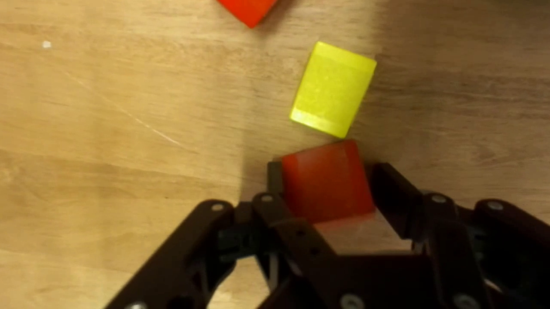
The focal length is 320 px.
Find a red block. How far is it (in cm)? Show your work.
Pixel: (327, 184)
Edge pixels: (315, 148), (334, 219)
Size in the image = √((334 - 315)² + (219 - 148)²) = 73 px
Actual size ≈ 3.7 cm
Distance from the camera = focal length · actual size / size in the image = 320 · 3.7 / 73 = 16.2 cm
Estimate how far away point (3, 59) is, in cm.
18.5
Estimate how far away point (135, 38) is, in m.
0.168
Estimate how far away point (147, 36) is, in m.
0.167
